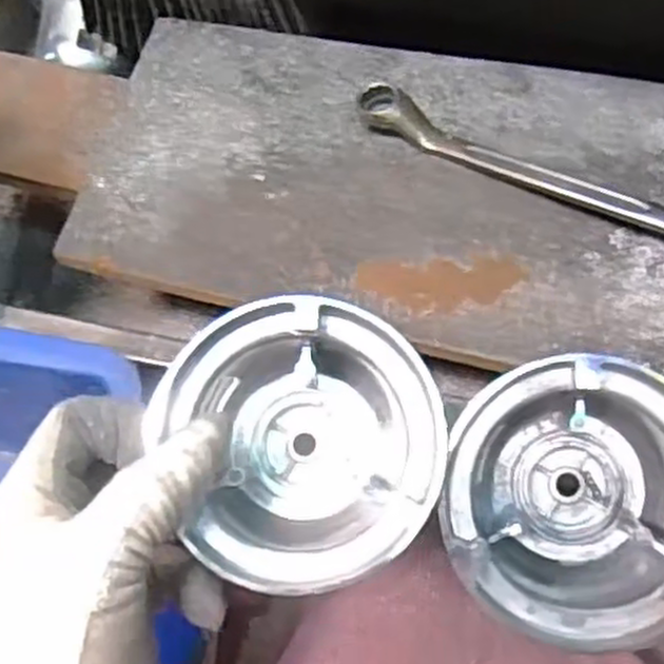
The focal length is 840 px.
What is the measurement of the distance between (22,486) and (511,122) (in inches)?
12.29

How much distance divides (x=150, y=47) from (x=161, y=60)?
13 mm

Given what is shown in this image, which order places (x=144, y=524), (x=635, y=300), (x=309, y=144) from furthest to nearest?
(x=309, y=144) > (x=635, y=300) > (x=144, y=524)

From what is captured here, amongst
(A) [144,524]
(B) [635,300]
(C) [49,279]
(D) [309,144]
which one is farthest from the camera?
(C) [49,279]

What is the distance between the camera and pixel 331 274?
41.7 centimetres

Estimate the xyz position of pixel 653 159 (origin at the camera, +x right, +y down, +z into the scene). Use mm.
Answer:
(169, -91, 430)

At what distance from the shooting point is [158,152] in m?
0.453

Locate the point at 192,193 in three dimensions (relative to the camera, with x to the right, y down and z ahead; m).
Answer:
(-0.073, -0.073, 0.440)

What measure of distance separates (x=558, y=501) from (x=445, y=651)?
7.82 inches

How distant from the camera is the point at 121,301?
560mm

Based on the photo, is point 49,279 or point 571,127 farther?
point 49,279

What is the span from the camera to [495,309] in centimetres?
41.0

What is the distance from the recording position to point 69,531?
0.246 m

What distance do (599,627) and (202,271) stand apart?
25.0 cm

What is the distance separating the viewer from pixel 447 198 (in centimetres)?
43.5

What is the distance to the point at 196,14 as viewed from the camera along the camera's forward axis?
492 mm

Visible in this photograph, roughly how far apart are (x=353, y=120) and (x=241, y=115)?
0.061 m

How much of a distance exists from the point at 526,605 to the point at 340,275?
0.191 m

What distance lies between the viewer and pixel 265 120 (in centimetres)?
45.5

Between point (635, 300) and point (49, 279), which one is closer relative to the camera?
point (635, 300)

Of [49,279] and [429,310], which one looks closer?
[429,310]

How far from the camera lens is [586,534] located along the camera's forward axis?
0.328 metres

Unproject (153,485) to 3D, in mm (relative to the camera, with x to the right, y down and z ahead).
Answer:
(-52, 45, 248)
